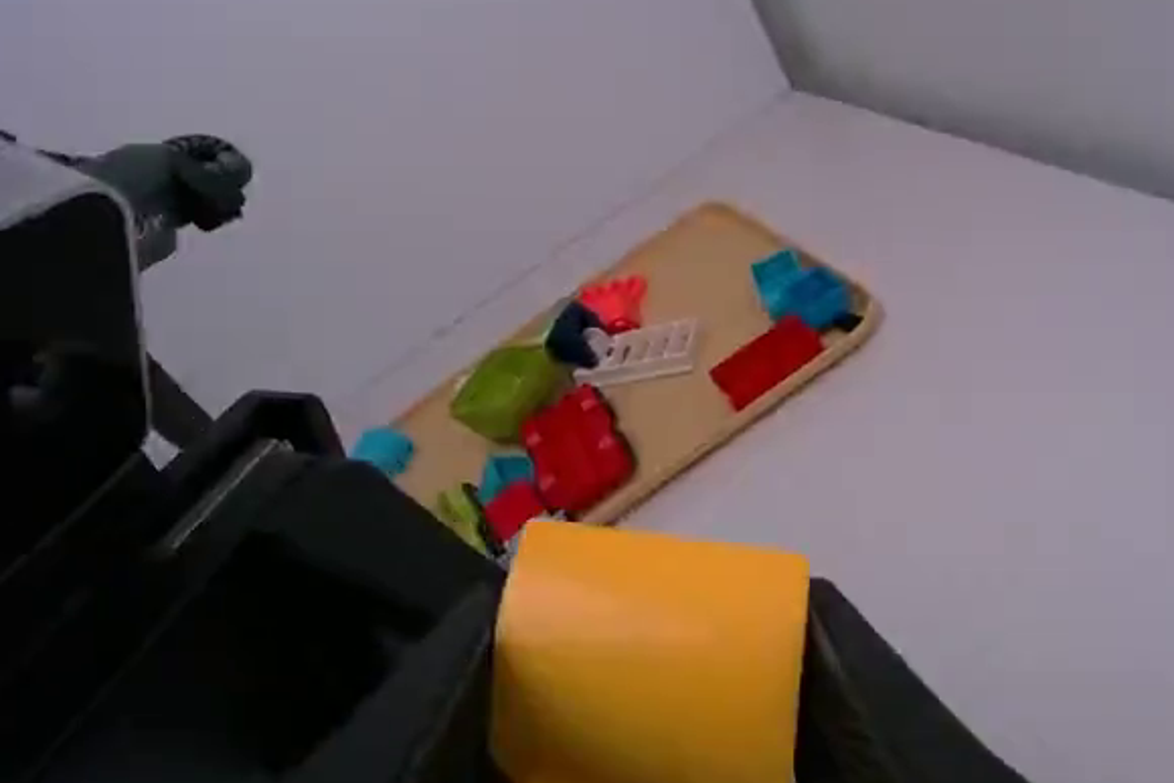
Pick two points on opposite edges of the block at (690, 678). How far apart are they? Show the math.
Real size ≈ 3.0 cm
Edges: (495, 664), (798, 686)
Size in the image = √((798 − 495)² + (686 − 664)²) = 304 px
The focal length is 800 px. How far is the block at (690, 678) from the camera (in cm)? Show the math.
Distance = focal length × real size ÷ size in the image = 800 × 3.0 ÷ 304 = 7.9 cm
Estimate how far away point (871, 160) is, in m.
0.631
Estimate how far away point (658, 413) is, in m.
0.515
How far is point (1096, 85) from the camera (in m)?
0.472
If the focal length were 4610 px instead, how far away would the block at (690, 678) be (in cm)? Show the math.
Distance = focal length × real size ÷ size in the image = 4610 × 3.0 ÷ 304 = 45.5 cm
